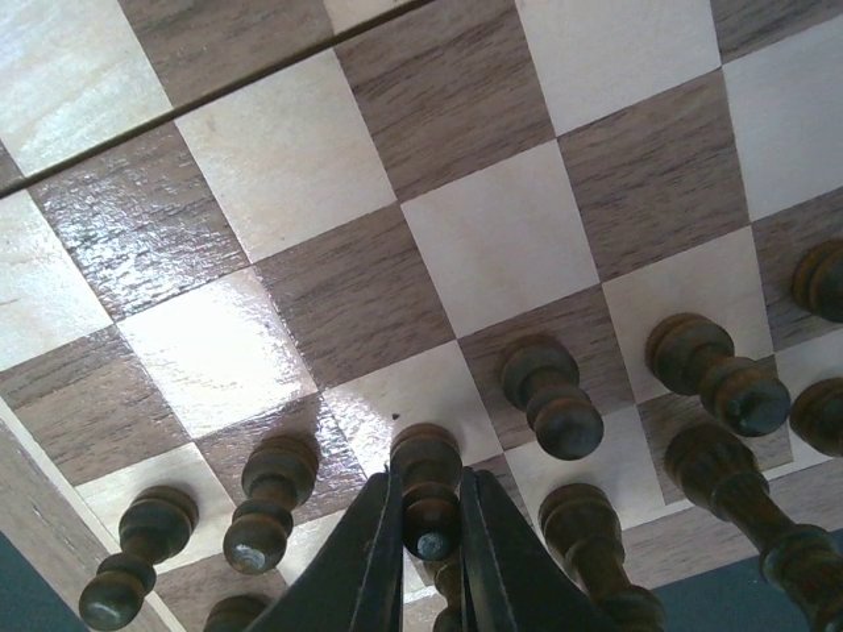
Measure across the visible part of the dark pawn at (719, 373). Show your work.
True size: about 2.8 cm
Edge pixels: (654, 331), (785, 417)
Size in pixels = sqrt((785 - 654)^2 + (417 - 331)^2) = 157 px
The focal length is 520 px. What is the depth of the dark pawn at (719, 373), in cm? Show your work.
Distance = focal length * true size / size in pixels = 520 * 2.8 / 157 = 9.3 cm
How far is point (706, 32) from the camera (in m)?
0.09
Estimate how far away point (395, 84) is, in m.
0.09
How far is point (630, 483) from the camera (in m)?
0.12
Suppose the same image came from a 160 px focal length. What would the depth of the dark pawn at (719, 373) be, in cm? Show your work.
Distance = focal length * true size / size in pixels = 160 * 2.8 / 157 = 2.9 cm
